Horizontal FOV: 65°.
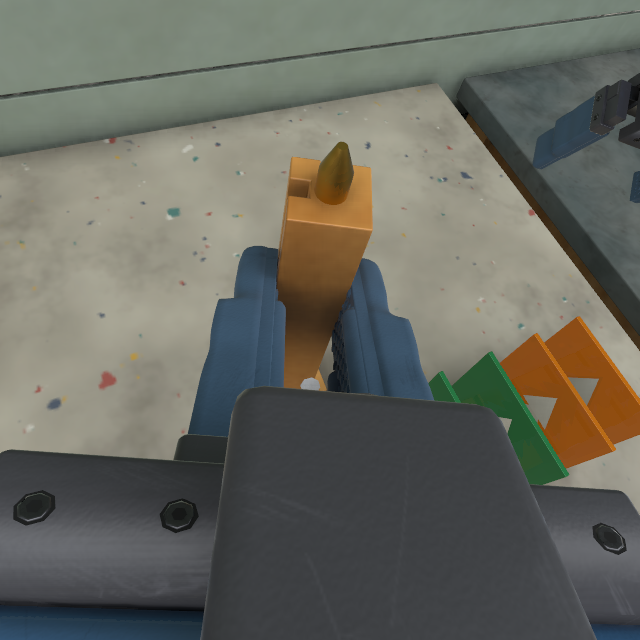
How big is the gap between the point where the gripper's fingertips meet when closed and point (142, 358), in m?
0.363

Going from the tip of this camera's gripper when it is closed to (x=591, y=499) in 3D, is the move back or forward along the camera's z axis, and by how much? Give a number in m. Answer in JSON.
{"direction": "back", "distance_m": 0.080}

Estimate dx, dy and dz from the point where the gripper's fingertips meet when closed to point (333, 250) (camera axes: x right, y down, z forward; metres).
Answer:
(0.008, -0.008, -0.036)

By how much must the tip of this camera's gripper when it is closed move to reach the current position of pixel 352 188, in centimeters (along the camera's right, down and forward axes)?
(1.2, -2.2, -3.8)

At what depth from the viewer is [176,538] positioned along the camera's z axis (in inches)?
2.47

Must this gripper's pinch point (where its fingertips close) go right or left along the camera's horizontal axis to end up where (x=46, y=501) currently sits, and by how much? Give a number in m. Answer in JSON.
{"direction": "left", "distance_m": 0.030}

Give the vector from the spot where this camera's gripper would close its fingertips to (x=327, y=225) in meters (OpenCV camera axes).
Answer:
(0.006, -0.012, -0.044)

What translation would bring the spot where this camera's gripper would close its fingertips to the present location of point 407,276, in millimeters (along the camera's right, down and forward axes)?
(105, -41, 418)

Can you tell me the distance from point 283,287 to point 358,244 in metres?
0.028

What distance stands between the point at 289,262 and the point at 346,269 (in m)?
0.015

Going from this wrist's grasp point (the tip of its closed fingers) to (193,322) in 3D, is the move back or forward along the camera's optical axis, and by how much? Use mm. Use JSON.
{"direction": "forward", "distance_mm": 347}

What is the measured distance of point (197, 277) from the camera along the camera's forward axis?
0.530m

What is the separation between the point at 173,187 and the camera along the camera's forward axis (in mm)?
581

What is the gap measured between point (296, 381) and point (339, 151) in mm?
109

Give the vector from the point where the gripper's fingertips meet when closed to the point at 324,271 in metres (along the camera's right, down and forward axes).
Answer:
(0.006, -0.003, -0.028)

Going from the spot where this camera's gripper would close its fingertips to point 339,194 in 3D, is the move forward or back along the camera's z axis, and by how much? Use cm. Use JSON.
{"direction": "back", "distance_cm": 4.4}

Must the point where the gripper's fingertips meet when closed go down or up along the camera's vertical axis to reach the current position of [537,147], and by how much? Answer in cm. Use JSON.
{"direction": "up", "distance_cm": 14.1}

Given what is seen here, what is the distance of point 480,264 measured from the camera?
60.2 cm

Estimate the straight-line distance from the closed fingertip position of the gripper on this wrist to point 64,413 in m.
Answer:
0.372

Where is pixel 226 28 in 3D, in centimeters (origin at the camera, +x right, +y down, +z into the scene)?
(-10.2, -31.9, 55.1)
